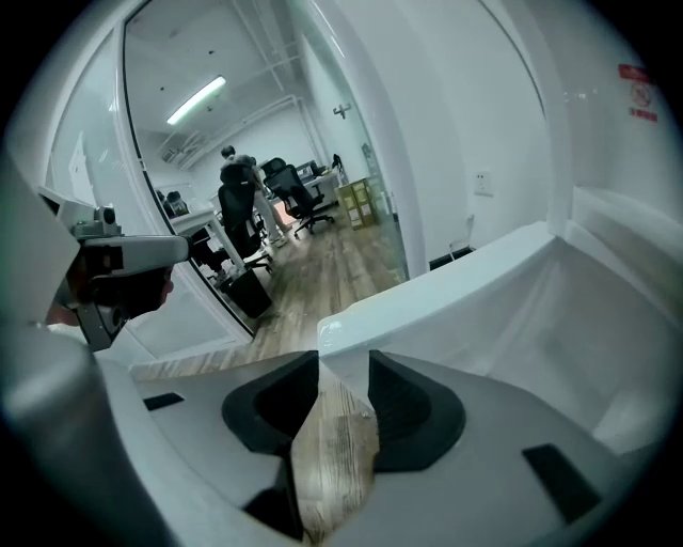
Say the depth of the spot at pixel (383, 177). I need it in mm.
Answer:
515mm
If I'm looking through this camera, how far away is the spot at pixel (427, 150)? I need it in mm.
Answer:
416mm
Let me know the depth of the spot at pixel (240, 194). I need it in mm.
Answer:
1215mm
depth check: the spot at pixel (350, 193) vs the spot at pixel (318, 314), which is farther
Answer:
the spot at pixel (350, 193)
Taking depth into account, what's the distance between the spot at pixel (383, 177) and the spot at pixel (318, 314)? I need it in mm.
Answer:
658mm
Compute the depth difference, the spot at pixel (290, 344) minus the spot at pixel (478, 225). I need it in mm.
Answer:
173mm
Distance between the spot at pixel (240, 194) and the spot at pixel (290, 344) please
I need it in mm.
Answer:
1327mm
